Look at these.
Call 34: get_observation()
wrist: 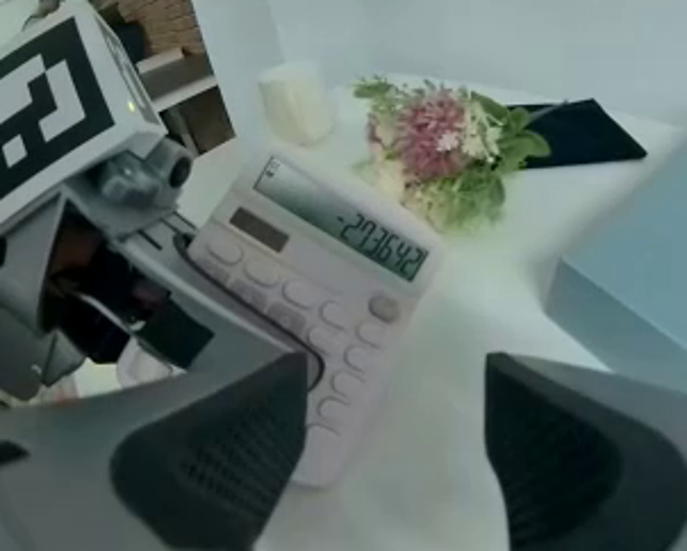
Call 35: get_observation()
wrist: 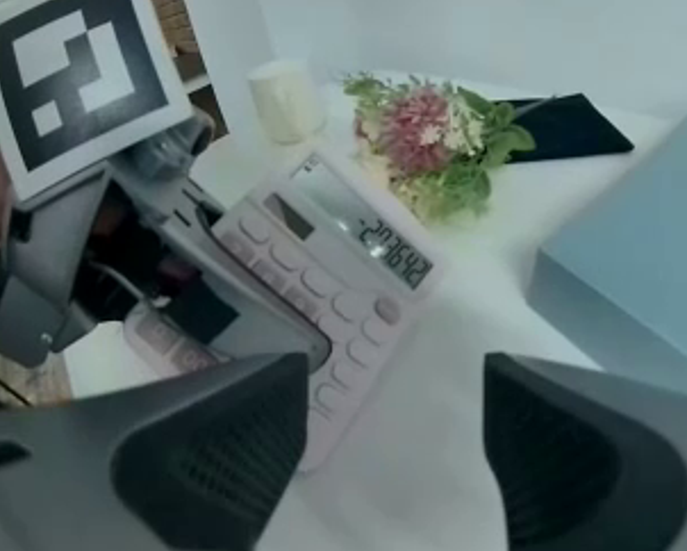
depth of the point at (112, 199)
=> 11.4 centimetres
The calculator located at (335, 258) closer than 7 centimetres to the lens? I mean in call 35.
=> no
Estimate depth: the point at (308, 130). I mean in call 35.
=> 42.5 centimetres
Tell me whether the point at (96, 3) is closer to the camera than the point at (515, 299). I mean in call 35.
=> yes
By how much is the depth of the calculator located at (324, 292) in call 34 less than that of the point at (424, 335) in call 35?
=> 7.1 centimetres
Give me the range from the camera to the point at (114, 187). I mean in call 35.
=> 10.6 centimetres
